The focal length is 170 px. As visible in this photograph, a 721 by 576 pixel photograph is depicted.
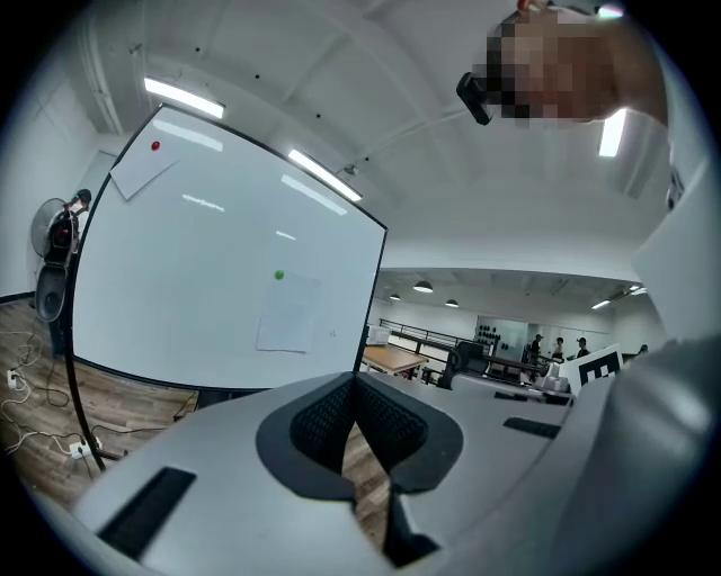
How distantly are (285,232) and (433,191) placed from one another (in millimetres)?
3392

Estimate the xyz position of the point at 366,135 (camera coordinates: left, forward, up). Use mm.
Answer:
(-100, 2000, 2247)

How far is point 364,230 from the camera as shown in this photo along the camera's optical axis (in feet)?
2.687

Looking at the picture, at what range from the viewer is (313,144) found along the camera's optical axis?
7.302 ft

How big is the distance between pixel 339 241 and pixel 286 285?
298 mm

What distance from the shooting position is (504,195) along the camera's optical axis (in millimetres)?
2144

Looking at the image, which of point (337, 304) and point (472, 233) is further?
point (472, 233)

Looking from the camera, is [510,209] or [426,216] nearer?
[510,209]

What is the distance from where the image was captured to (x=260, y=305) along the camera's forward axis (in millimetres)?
519

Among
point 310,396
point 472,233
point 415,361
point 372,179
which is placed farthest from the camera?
point 372,179

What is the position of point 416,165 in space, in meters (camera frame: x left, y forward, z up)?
(-0.936, 2.392, 2.034)

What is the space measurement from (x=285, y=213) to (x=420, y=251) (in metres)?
2.802

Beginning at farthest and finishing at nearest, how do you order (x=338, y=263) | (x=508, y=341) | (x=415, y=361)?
(x=508, y=341) > (x=415, y=361) > (x=338, y=263)

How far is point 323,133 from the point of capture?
2020mm

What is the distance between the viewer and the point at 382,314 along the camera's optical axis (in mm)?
5437

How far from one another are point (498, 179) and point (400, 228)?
6.807 feet

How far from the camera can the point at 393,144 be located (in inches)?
81.74

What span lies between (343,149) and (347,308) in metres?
2.809

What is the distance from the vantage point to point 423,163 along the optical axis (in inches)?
90.79

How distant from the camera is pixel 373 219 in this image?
0.858 m

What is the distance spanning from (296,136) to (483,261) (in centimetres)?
349.9

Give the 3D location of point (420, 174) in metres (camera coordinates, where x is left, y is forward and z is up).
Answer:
(-1.059, 2.547, 1.974)

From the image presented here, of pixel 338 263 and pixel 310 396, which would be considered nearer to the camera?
pixel 310 396
